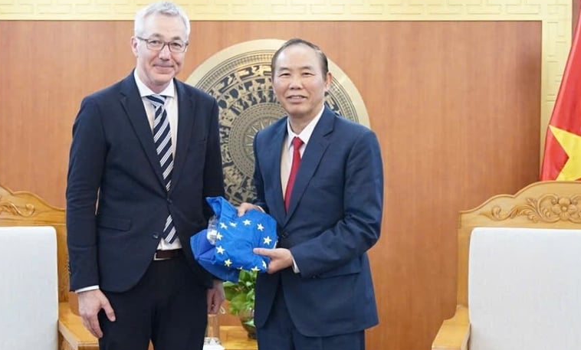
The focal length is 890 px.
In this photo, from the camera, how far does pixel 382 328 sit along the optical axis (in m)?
4.21

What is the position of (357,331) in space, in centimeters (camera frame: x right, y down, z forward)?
(17, 39, 221)

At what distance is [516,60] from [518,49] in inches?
2.1

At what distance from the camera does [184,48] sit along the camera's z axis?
2.28m

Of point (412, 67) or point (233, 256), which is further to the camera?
point (412, 67)

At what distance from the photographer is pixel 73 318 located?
277cm

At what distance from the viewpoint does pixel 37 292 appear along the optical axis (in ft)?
9.14

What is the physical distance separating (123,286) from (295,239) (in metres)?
0.45

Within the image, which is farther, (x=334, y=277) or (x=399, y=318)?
(x=399, y=318)

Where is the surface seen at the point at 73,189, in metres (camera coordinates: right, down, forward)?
(-0.55, 0.04, 2.25)

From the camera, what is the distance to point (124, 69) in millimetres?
4172

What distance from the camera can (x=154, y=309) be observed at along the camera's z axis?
229 cm

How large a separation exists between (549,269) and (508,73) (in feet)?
5.09

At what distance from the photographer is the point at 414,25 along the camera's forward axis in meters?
4.17

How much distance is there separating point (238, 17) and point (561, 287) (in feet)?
6.67

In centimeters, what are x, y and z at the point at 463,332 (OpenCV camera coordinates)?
(51, 47, 266)

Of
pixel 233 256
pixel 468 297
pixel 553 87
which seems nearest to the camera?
pixel 233 256

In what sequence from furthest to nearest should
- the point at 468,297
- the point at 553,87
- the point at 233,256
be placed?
the point at 553,87 > the point at 468,297 > the point at 233,256

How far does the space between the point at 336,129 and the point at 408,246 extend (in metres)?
2.05

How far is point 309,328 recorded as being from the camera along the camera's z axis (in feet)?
7.12

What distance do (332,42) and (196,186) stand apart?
1.96 metres

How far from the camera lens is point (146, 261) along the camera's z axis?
2229 millimetres

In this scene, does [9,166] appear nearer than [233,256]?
No
